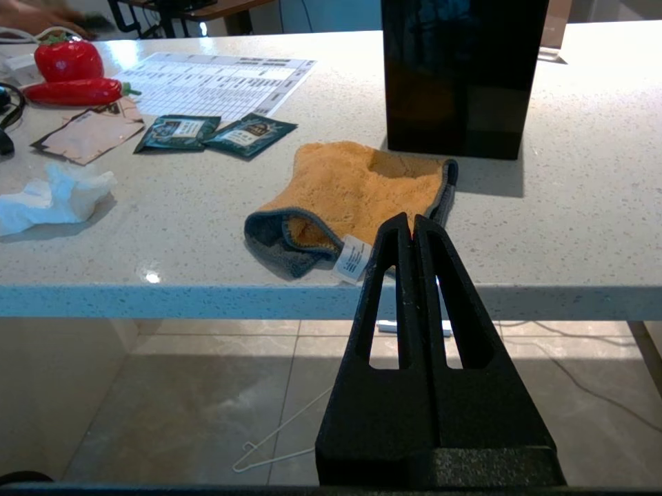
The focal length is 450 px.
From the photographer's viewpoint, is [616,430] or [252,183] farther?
[616,430]

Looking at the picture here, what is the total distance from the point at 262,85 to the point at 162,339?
114.2 centimetres

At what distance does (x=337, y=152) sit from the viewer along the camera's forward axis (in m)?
0.412

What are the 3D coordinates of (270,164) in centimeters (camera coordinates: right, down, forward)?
(-6.1, -8.6, 46.5)

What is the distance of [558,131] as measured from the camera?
0.464m

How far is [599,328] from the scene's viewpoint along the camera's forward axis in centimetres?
125.6

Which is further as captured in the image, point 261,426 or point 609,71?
point 261,426

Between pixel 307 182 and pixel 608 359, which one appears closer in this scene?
pixel 307 182

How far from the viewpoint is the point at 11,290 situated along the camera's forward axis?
367 millimetres

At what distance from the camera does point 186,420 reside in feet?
4.280

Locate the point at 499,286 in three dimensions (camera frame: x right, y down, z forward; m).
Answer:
(0.124, 0.029, 0.315)

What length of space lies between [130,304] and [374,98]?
385 millimetres

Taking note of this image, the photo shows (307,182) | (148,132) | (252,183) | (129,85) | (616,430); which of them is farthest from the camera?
(616,430)

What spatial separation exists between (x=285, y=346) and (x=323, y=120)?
1025 millimetres

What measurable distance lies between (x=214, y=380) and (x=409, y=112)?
1.175 metres

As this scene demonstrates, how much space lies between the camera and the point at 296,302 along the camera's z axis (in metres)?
0.337

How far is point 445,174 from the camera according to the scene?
0.399 m

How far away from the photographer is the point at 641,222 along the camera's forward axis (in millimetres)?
345

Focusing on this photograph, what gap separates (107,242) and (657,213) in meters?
0.469

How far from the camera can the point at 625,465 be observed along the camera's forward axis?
0.999 m

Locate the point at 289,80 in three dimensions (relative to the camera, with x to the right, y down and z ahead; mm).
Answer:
(-58, -238, 638)

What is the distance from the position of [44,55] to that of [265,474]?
102.3 centimetres

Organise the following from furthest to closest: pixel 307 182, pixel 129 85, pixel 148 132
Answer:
pixel 129 85, pixel 148 132, pixel 307 182
